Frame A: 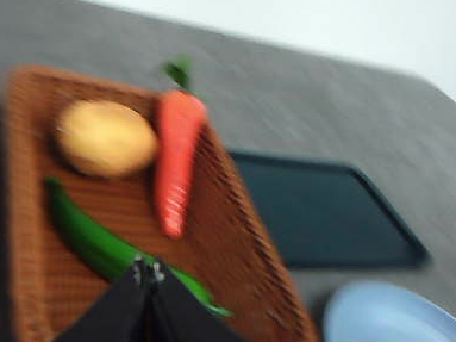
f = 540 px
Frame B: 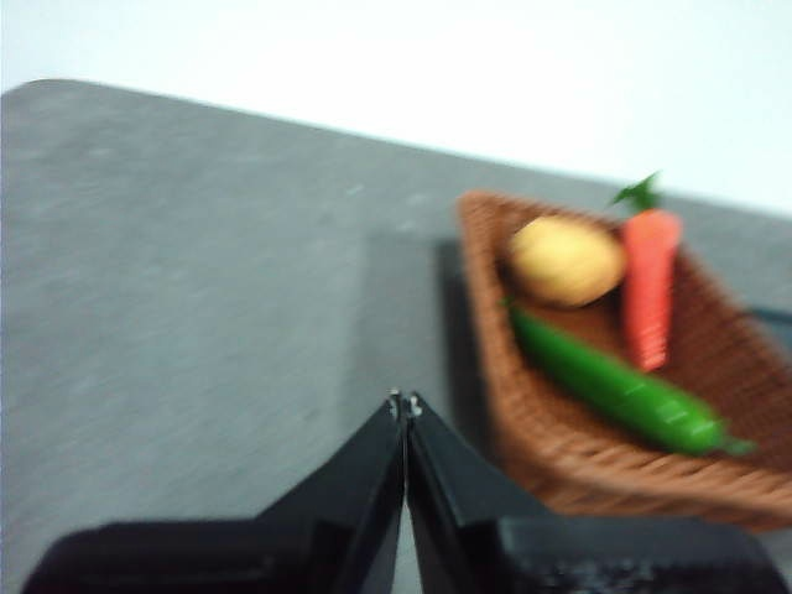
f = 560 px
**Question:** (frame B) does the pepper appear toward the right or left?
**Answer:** Right.

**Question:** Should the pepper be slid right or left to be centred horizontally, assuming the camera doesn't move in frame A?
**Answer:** Right.

